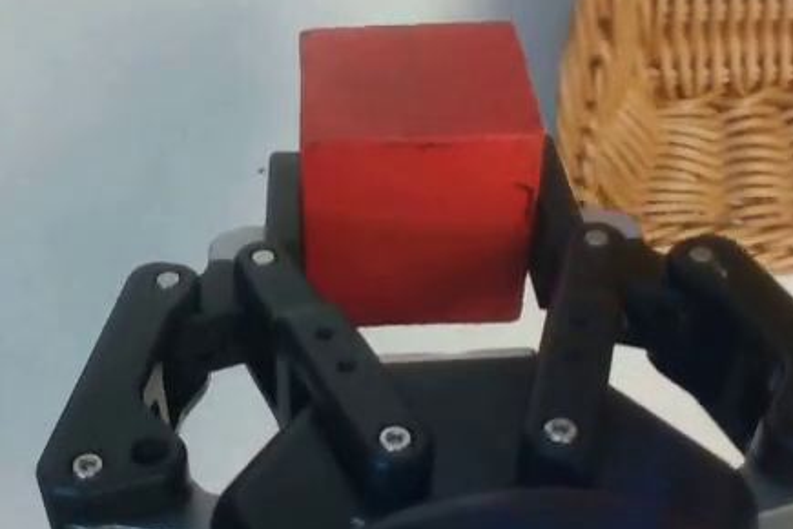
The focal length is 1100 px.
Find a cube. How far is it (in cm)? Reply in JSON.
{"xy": [420, 170], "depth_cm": 18.9}
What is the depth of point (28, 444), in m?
0.508
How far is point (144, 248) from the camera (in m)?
0.434
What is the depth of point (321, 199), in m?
0.193
